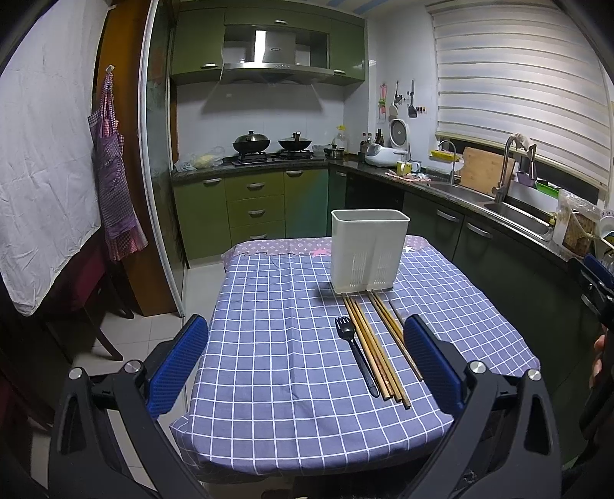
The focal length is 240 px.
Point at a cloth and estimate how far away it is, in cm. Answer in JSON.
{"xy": [124, 236], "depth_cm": 101.3}
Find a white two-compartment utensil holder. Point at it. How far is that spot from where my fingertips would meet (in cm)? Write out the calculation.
Where the fingertips would meet: at (304, 313), depth ≈ 13.1 cm
White two-compartment utensil holder: at (367, 238), depth ≈ 42.0 cm
Ahead = object depth - fingertip depth = 42.0 - 13.1 = 28.9 cm
Right of the fingertips ≈ 11.5 cm
Down from the fingertips ≈ -6.0 cm
Distance = √(ahead² + right² + down²) = √(28.9² + 11.5² + (-6.0)²) = 31.7 cm
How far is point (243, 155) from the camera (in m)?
1.87
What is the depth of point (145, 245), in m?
1.13
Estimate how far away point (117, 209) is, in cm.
91.1
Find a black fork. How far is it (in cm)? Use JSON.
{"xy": [346, 329], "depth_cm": 38.7}
